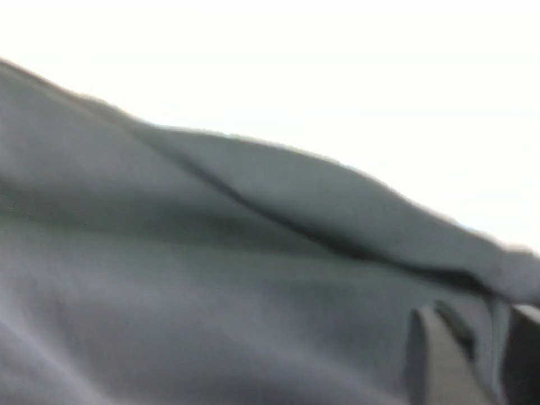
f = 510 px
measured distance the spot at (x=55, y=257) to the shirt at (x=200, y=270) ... 0.056 m.
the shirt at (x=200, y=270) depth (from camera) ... 0.203 m.
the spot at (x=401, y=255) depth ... 0.198 m.
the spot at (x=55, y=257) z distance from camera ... 0.203 m.
